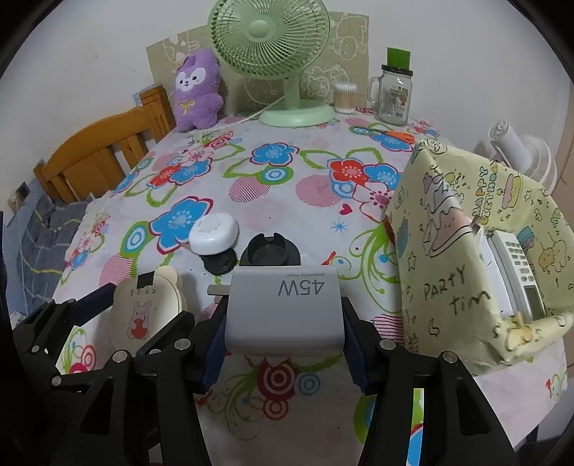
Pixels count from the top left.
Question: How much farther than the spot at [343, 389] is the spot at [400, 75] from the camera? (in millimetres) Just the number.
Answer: 186

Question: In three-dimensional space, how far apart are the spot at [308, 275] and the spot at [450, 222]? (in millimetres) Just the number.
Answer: 80

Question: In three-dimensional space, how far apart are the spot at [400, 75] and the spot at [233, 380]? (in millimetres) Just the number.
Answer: 557

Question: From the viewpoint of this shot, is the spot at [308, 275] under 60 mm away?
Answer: no

